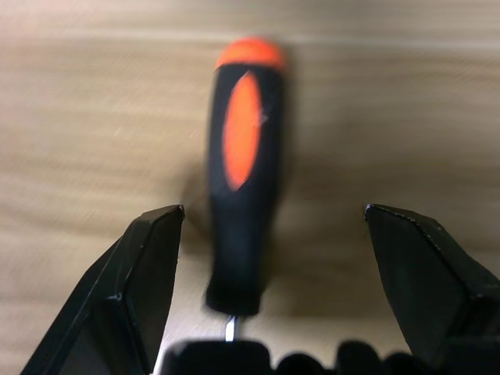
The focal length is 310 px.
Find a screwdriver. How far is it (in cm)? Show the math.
Location: (245, 136)
Edges: (209, 186), (277, 191)
Size in the image = √((277 - 209)² + (191 - 186)²) = 68 px
Real size ≈ 2.1 cm
Depth = focal length × real size / size in the image = 310 × 2.1 / 68 = 9.6 cm
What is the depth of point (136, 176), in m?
0.113
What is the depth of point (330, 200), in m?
0.107
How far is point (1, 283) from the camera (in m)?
0.111
